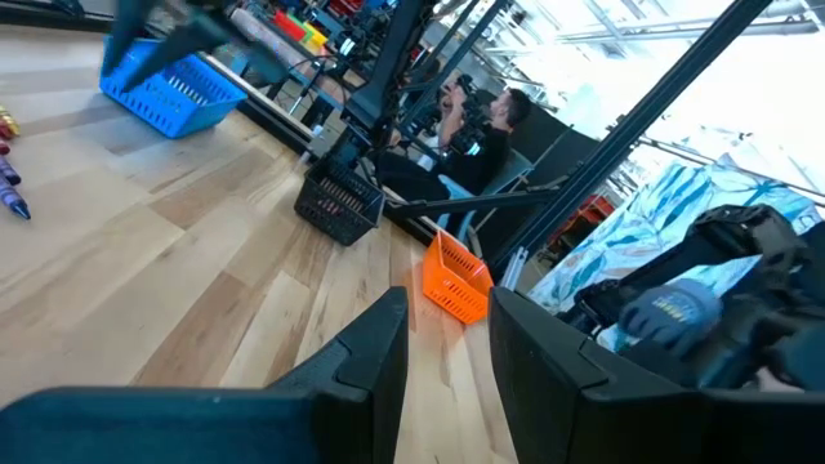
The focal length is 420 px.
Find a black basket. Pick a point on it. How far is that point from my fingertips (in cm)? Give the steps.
Where the fingertips would meet: at (454, 308), depth: about 11.0 cm
Black basket: at (339, 204), depth: about 52.7 cm
Ahead = object depth - fingertip depth = 52.7 - 11.0 = 41.7 cm
Right of the fingertips: about -10.6 cm
Down from the fingertips: about -5.8 cm
Straight-line distance = sqrt(ahead^2 + right^2 + down^2) = sqrt(41.7^2 + (-10.6)^2 + (-5.8)^2) = 43.4 cm
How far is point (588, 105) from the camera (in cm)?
327.5
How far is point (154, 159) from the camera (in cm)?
42.2
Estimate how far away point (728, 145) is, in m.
2.846
